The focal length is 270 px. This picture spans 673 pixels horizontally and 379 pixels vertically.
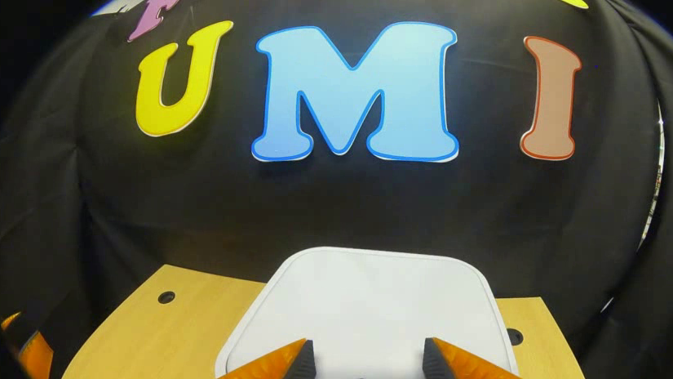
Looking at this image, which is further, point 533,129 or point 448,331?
point 533,129

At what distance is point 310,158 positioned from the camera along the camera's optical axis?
1.455 ft

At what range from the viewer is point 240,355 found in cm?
13.9

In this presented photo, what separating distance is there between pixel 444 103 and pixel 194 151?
48.5cm

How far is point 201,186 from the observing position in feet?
1.71

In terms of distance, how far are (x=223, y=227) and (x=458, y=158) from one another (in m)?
0.50

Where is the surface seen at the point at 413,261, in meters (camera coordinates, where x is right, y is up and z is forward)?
(0.079, -0.082, 0.250)

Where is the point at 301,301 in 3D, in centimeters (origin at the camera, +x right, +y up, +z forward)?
(-3.2, -10.4, 20.0)

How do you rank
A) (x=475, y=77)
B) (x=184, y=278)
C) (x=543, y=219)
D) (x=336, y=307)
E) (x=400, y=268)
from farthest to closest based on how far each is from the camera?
(x=184, y=278)
(x=543, y=219)
(x=475, y=77)
(x=400, y=268)
(x=336, y=307)

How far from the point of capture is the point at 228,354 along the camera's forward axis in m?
0.14

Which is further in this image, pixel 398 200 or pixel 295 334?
pixel 398 200

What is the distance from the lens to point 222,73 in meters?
0.44

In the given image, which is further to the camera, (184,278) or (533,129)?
(184,278)

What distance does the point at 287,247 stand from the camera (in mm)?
529

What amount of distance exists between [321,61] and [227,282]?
0.61m

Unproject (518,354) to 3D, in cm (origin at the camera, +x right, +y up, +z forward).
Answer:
(35.4, -35.2, 32.2)

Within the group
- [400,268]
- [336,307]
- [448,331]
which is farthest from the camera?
[400,268]

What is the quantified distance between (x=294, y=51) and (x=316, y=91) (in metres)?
0.10

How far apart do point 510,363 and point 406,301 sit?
104mm

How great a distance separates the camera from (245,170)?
0.48 metres

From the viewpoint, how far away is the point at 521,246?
0.45 metres

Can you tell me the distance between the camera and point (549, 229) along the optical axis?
420mm

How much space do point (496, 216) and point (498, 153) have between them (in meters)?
0.14
